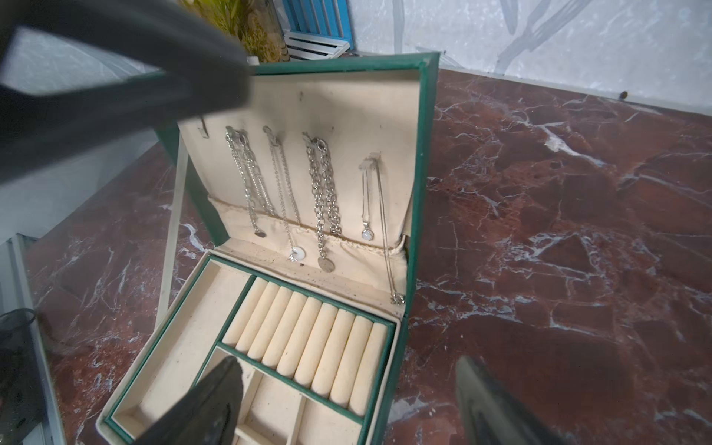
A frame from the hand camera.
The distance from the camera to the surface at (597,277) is 23.7 cm.
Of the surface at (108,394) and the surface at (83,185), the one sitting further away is the surface at (83,185).
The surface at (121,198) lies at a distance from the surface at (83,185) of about 15.5 cm.
